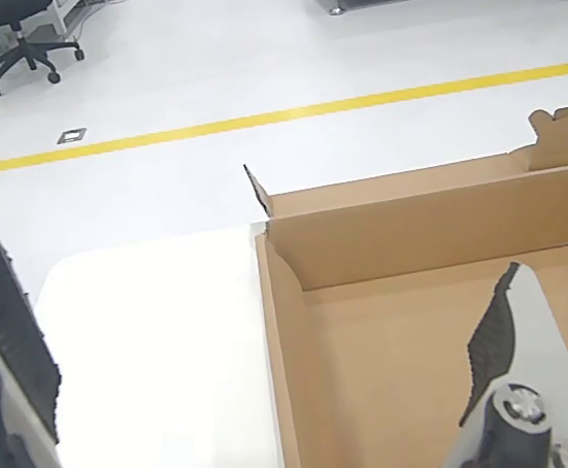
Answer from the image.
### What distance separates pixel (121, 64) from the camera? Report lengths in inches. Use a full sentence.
The z-distance from the camera to pixel (121, 64) is 114.6 inches.

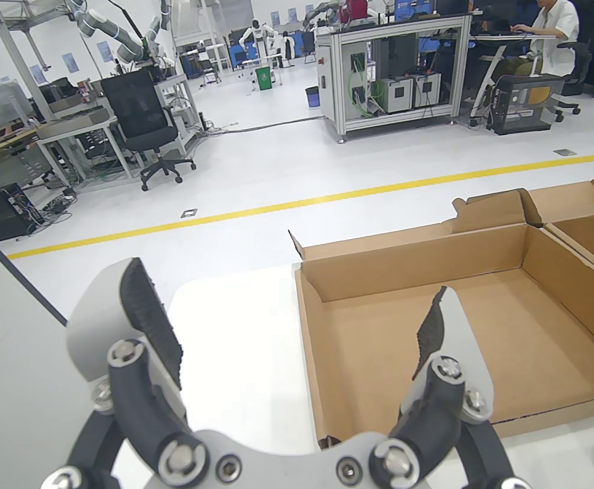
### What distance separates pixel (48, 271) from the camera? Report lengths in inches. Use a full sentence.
The z-distance from the camera to pixel (48, 271) is 80.2 inches.

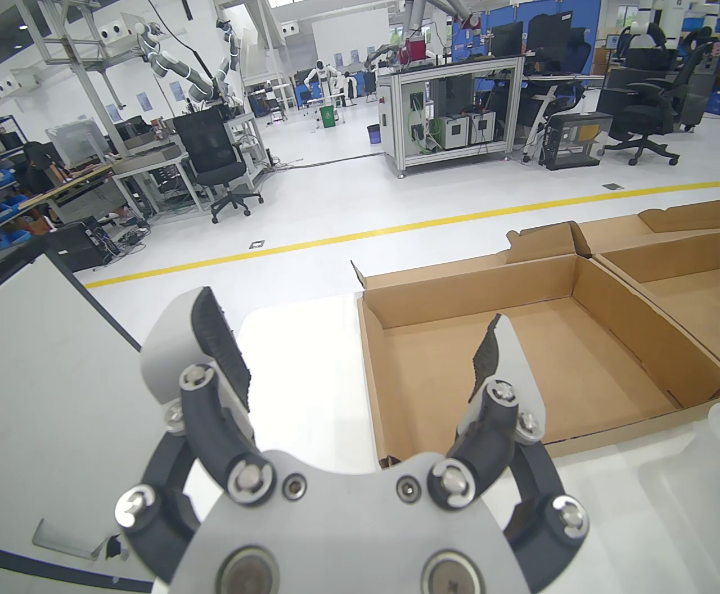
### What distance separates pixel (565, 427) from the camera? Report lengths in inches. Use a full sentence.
The z-distance from the camera to pixel (565, 427) is 10.2 inches.

